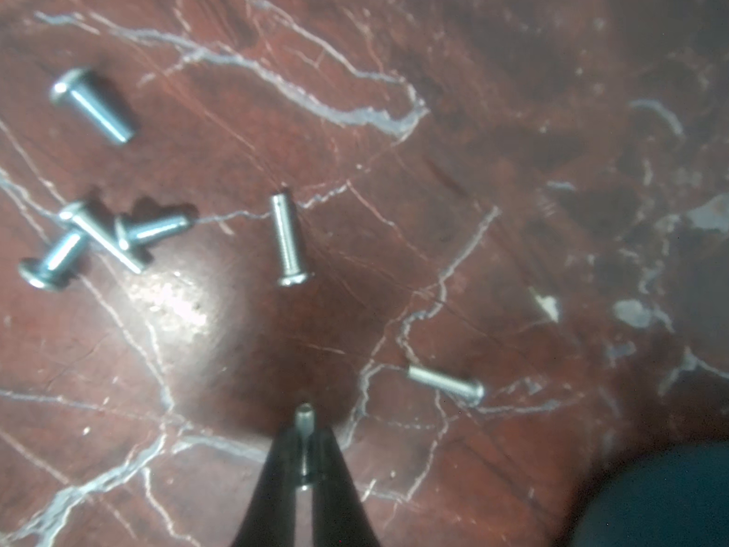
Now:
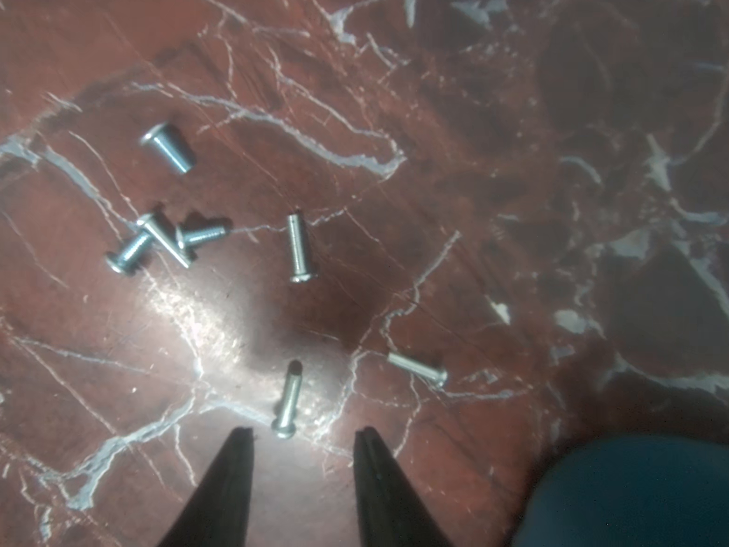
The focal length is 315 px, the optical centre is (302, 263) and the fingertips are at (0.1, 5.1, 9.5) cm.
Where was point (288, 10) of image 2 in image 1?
out of view
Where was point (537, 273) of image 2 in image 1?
[594, 256]
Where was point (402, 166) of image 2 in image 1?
[423, 122]
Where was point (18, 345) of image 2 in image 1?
out of view
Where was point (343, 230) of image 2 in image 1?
[346, 212]
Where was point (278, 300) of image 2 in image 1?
[265, 308]
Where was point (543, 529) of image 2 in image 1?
out of view
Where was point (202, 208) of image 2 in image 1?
[154, 191]
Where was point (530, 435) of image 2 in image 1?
[578, 450]
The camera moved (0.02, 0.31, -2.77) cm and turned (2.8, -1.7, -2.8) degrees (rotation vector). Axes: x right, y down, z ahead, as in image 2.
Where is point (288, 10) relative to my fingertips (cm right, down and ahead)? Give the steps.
In image 1: out of view, so can't triangulate
Estimated depth ≈ 9.9 cm
Right of the camera ≈ -0.4 cm
Down from the camera ≈ -7.4 cm
From the fingertips = (right, down, depth) - fingertips = (-0.4, -7.4, 9.9) - (0.1, 5.1, 9.5) = (-0.5, -12.5, 0.4) cm
If I closed now, would that point be between the fingertips? no
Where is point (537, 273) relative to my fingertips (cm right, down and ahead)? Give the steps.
In image 1: (594, 256)
Lens distortion: small
Without the rotation = (594, 256) rotated by (-2.8, 1.7, 2.8) degrees = (612, 286)
Parallax in x = 612 - 537 = 75 px
Pixels from centre = 612 - 302 = 310 px
Depth = (focal length · move right - pixels from centre · move ahead) / parallax = (315 · 0.02 - 310 · (-2.77)) / 75 = (6.3 - (-858.7)) / 75 = 865 / 75 = 11.5 cm
Right of the camera = (x - centre x) · depth / focal length = (537 - 302) · 11.5 / 315 = 8.6 cm
Down from the camera = (y - centre y) · depth / focal length = (273 - 263) · 11.5 / 315 = 0.4 cm
From the fingertips = (right, down, depth) - fingertips = (8.6, 0.4, 11.5) - (0.1, 5.1, 9.5) = (8.5, -4.7, 2.0) cm
If I closed now, would that point be between the fingertips? no
